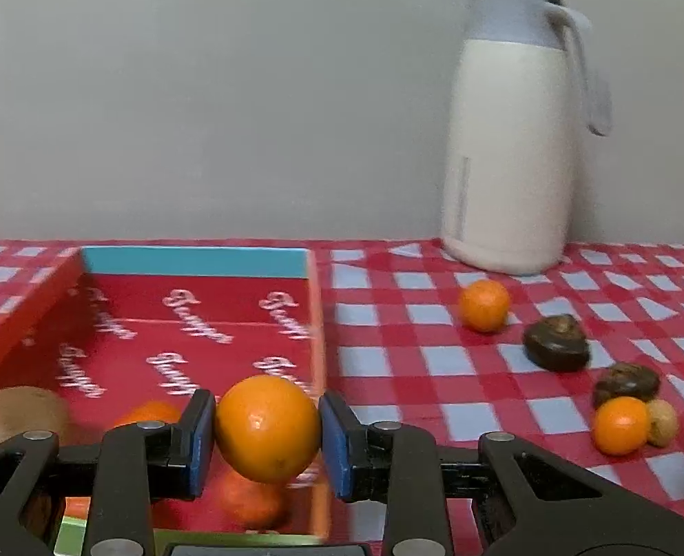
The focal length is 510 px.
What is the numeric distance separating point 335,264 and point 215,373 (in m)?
0.193

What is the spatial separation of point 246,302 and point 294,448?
23.2cm

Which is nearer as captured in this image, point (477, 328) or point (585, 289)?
point (477, 328)

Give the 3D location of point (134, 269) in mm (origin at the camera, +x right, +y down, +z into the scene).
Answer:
(-144, -6, 339)

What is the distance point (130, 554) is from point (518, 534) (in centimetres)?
5.4

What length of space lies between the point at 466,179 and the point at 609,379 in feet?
0.774

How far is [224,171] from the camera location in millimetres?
546

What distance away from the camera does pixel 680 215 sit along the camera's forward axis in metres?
0.601

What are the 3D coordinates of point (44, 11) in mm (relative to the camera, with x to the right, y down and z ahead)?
(-324, -306, 453)

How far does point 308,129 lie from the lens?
535mm

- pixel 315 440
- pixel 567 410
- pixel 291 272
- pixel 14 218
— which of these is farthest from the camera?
pixel 14 218

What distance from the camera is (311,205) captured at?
1.861 feet

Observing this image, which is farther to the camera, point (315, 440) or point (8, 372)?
point (8, 372)

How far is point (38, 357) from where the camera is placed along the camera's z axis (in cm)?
26.1

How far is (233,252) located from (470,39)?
285 millimetres

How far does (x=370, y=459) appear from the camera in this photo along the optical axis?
10.4 centimetres

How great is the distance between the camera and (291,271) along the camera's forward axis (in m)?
0.346

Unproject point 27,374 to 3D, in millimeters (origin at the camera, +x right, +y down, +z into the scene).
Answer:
(-174, 55, 246)

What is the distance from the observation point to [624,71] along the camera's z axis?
526 millimetres

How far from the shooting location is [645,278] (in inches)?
18.37

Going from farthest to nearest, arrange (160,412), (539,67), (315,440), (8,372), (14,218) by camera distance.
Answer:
(14,218) → (539,67) → (8,372) → (160,412) → (315,440)

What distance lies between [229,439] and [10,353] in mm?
178

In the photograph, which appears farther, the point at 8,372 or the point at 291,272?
the point at 291,272
